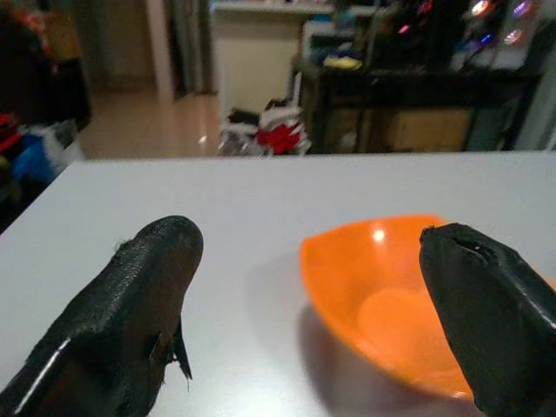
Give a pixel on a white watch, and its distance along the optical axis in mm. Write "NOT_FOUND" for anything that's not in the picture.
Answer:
NOT_FOUND
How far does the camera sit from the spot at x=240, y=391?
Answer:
241 mm
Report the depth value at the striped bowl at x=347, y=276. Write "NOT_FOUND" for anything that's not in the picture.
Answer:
NOT_FOUND
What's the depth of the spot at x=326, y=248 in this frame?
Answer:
300 mm
